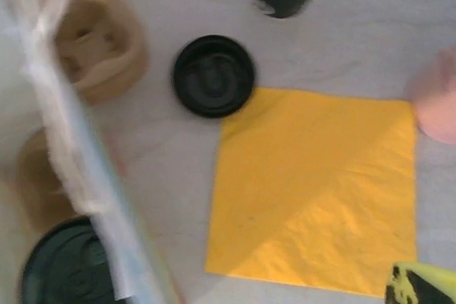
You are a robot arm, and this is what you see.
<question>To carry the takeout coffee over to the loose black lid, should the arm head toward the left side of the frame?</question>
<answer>No</answer>
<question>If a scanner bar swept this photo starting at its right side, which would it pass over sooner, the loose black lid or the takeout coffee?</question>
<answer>The loose black lid</answer>
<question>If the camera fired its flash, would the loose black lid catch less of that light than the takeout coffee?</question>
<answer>Yes</answer>
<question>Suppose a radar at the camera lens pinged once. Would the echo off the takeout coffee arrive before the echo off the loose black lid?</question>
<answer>Yes</answer>
